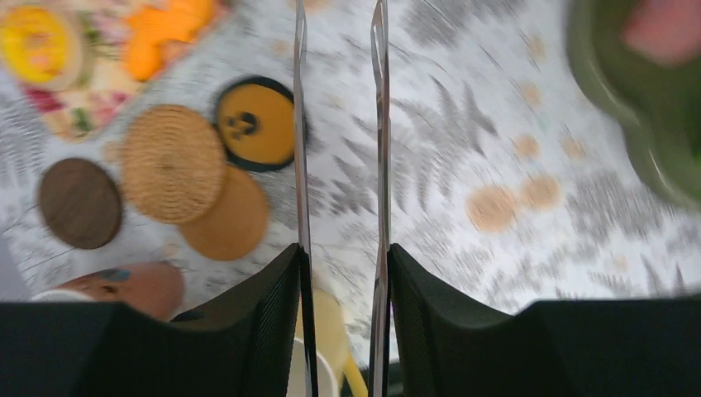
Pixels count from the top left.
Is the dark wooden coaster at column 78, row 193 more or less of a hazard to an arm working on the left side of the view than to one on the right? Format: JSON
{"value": "more"}
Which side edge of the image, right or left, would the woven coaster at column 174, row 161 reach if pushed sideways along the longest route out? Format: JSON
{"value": "right"}
